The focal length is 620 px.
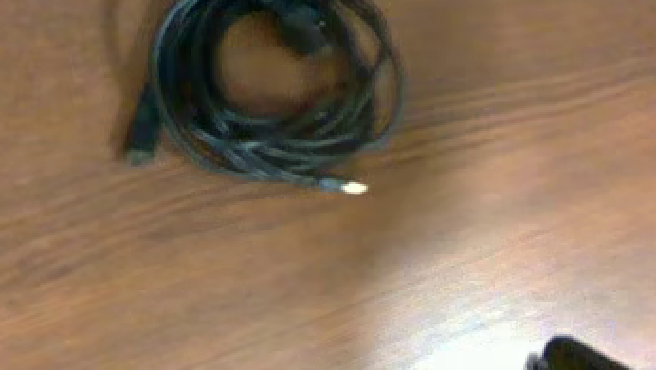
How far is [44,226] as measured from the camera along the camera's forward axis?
28.1cm

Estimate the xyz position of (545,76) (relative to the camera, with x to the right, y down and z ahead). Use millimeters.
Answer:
(157, -80, 467)

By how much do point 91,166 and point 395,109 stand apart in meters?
0.188

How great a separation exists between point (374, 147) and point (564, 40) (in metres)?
0.205

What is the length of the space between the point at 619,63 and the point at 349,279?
307mm

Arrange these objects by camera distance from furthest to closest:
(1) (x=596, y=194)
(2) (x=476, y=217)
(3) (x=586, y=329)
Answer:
(1) (x=596, y=194)
(3) (x=586, y=329)
(2) (x=476, y=217)

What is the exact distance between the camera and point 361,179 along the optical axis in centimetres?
37.3

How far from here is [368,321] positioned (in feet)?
1.173

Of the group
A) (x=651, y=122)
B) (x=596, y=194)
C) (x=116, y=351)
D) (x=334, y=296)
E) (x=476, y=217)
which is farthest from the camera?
(x=651, y=122)

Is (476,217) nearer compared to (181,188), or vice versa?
(181,188)

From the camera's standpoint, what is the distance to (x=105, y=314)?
28.8cm

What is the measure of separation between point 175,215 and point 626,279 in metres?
0.330

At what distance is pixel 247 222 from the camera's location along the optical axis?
13.08 inches

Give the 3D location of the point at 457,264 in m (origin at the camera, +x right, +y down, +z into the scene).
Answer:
(0.078, 0.048, 0.395)

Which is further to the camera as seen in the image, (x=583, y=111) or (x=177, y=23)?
(x=583, y=111)

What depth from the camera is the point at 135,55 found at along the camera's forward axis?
1.044ft

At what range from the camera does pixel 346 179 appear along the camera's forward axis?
36.6 centimetres

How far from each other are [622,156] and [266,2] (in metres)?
0.307

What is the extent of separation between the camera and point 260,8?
0.352 meters

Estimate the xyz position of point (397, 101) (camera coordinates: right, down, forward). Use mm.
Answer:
(42, -53, 392)

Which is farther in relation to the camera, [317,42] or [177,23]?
[317,42]

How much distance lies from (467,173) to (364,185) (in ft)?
0.261

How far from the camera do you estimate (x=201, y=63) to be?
32.1cm
